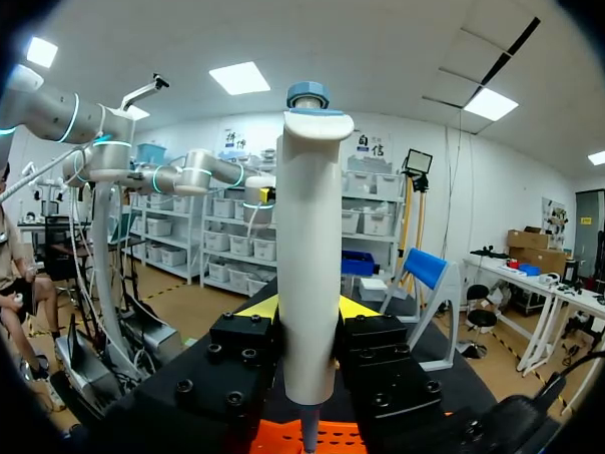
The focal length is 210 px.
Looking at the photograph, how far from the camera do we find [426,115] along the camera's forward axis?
2237 millimetres

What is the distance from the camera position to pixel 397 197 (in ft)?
6.645

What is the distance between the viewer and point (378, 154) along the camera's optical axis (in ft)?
8.414

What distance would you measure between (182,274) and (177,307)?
84.8cm

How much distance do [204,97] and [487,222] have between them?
179.03 inches

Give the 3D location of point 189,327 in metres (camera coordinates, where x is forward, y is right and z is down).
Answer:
(1.574, -1.031, 0.917)

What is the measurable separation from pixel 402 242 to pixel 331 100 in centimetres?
197.6

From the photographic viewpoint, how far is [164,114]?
2.774 meters

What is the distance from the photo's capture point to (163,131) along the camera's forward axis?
10.782ft

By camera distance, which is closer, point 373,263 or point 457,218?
point 373,263

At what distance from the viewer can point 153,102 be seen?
7.529 feet

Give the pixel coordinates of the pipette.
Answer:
[308,228]

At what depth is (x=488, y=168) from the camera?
7.253 feet

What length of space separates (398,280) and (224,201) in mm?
2304

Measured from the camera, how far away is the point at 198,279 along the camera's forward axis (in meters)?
2.820

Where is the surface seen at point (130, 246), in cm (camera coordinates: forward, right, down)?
(127.7, -138.0, 16.6)

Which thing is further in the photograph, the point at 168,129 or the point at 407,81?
the point at 168,129

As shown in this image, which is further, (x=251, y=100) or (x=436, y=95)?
(x=251, y=100)
